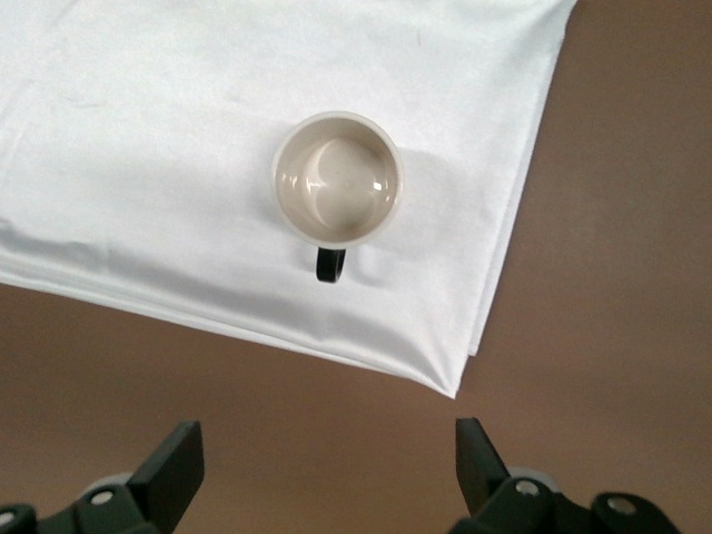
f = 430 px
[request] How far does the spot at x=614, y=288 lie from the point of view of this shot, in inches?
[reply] The depth is 15.0 inches.
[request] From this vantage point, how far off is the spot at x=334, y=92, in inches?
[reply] The camera is 14.7 inches from the spot at x=334, y=92.
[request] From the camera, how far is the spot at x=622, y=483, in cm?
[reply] Maybe 40.5 centimetres.
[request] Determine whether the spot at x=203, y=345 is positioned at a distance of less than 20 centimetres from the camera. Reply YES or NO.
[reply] NO.
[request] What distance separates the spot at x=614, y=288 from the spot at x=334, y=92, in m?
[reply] They're about 0.302 metres apart.
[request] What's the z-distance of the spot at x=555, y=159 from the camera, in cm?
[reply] The depth is 36.9 centimetres.
